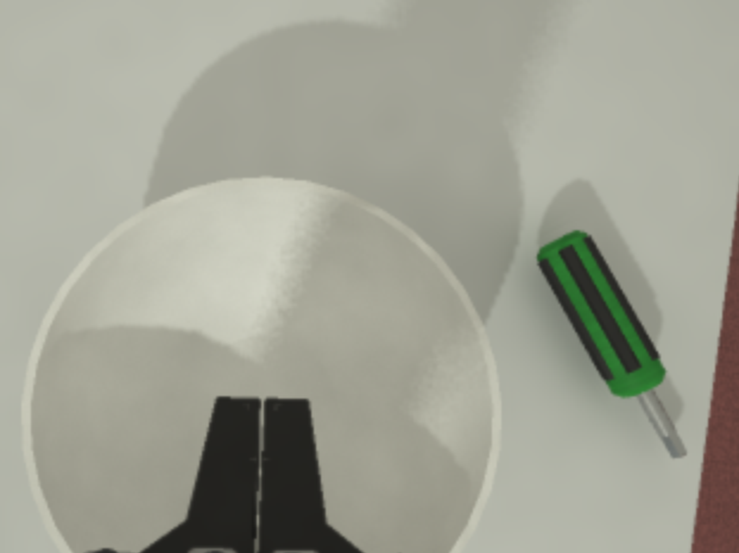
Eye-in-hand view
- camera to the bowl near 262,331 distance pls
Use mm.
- Roughly 301 millimeters
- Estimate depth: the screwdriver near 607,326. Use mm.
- Roughly 305 millimeters
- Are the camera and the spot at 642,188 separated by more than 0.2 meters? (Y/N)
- Y
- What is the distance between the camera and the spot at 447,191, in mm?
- Roughly 333 millimeters
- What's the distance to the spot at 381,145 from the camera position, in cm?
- Roughly 33.3 centimeters
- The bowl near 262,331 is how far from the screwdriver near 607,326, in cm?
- Roughly 14.4 centimeters
